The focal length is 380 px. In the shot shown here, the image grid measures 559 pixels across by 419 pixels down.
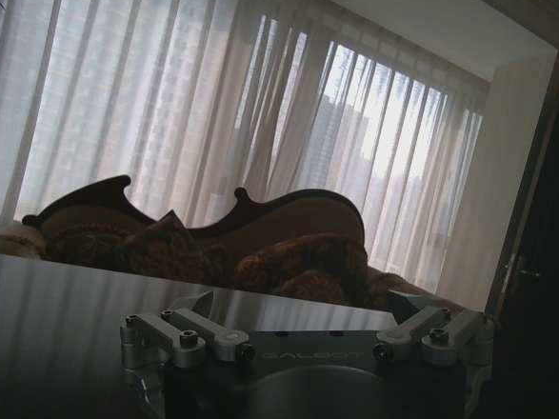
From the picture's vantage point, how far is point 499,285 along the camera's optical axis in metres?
2.191

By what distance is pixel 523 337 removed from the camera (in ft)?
7.080

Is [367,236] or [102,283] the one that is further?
[367,236]

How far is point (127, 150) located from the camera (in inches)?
87.17

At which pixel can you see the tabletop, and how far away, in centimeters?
[62, 303], 40.4 centimeters

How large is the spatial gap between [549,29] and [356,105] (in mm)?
1188

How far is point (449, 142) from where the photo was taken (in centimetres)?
313.8

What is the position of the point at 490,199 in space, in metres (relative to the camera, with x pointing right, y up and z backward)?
(1.345, 0.064, -2.370)

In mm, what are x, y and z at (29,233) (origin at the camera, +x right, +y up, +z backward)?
(-941, -92, -1410)

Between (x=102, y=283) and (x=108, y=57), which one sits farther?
(x=108, y=57)

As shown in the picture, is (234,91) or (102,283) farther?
(234,91)

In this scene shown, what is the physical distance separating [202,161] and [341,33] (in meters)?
1.344

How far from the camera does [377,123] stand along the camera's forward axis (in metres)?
2.854

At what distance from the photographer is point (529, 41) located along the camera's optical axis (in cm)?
215.8

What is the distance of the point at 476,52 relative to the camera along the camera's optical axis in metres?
2.473

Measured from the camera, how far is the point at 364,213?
2.891 m

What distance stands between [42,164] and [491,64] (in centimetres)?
290.8

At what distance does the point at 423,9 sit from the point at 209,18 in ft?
4.156
